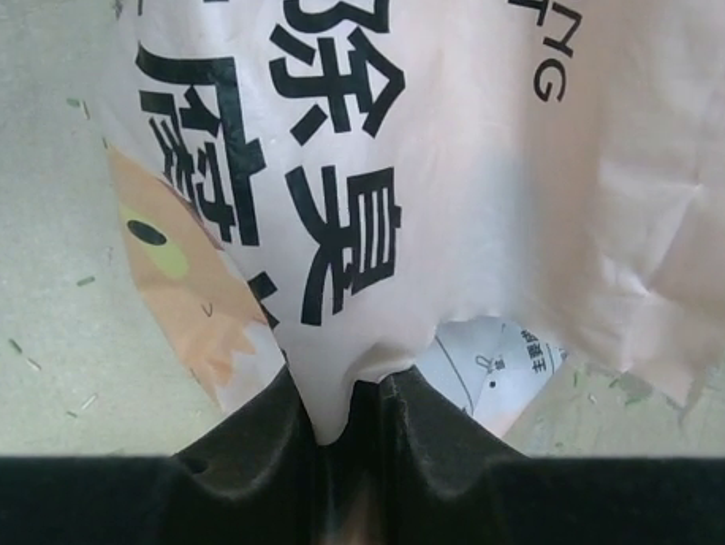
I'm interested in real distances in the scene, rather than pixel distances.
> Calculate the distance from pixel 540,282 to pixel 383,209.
0.043 m.
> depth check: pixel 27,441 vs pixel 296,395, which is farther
Pixel 27,441.
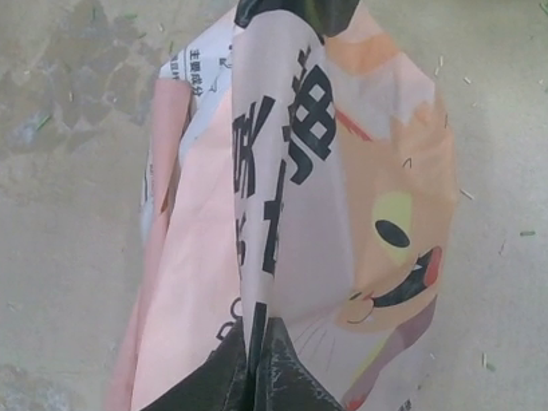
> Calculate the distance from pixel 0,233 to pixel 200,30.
0.167 m.
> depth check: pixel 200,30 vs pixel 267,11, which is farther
Pixel 200,30.
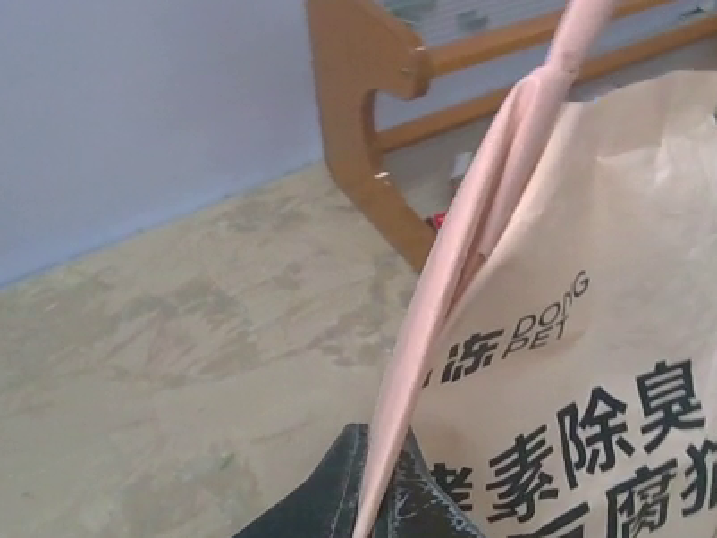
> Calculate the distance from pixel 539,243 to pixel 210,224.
0.456 m.
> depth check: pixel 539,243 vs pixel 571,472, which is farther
Pixel 571,472.
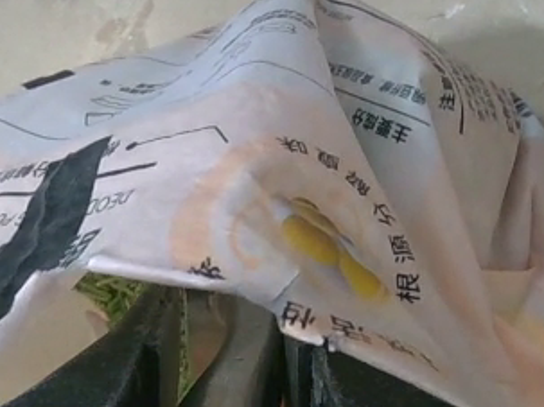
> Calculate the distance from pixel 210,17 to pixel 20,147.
0.191 m.
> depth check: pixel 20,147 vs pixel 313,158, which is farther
Pixel 20,147.
